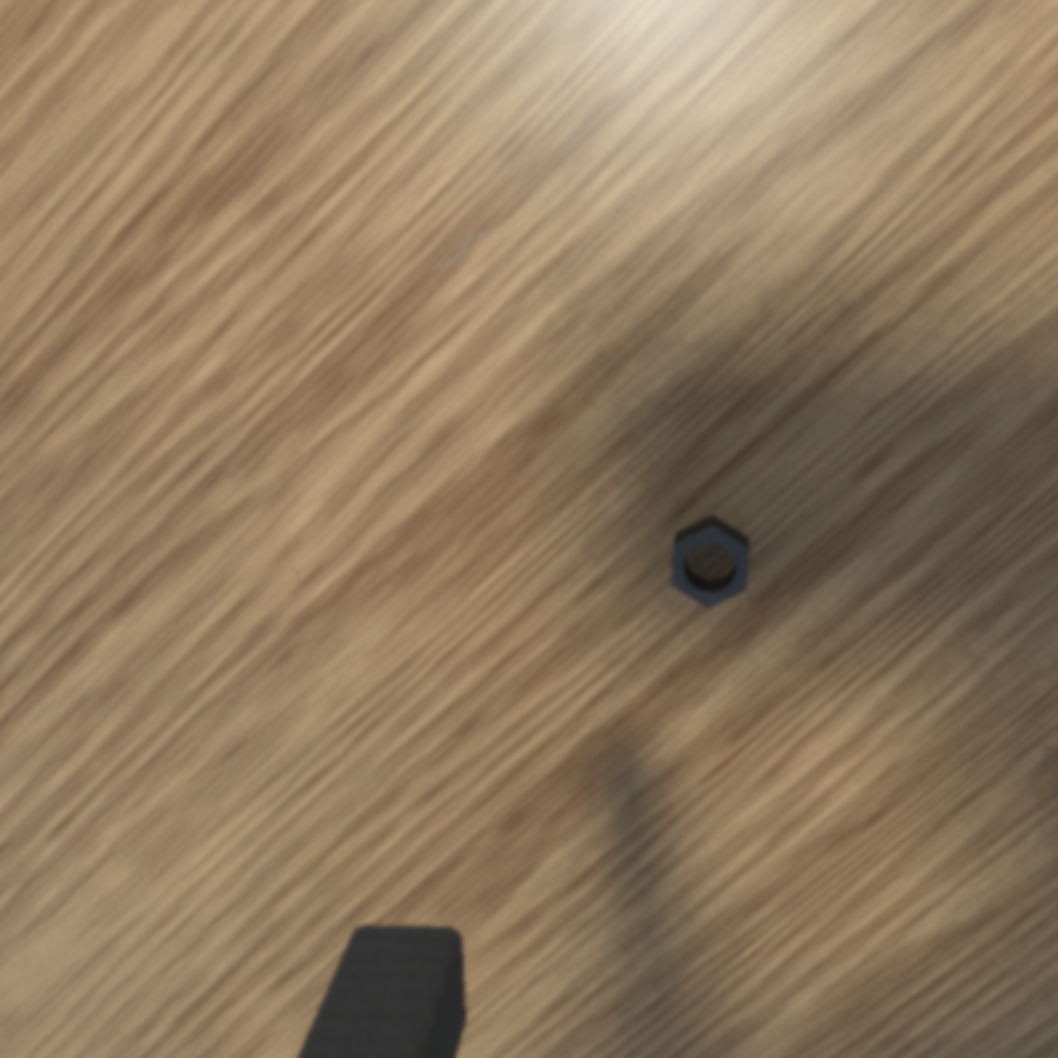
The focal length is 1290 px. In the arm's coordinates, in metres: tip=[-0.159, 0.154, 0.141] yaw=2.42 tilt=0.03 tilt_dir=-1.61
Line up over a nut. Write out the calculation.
Nut: at (710, 587)
Where the gripper would land: (763, 530)
Gap right in the image ≈ -0.009 m
Gap up in the image ≈ -0.009 m
Image right, in the arm's axes = (cos(yaw), sin(yaw)) = (cos(2.42), sin(2.42)) = (-0.751, 0.661)
Image up, in the arm's axes = (-sin(yaw), cos(yaw)) = (-0.661, -0.751)
Move = gap right · image right + gap up · image up = -0.009 · (-0.751, 0.661) + (-0.009) · (-0.661, -0.751) = (0.013, 0.001) m
Target = tip + move = (-0.159, 0.154) + (0.013, 0.001) = (-0.146, 0.155) m
Length of the move = √(0.013² + 0.001²) = 0.013 m
Lined up before moving (within 0.02 m)? 0.013 < 0.02, so yes
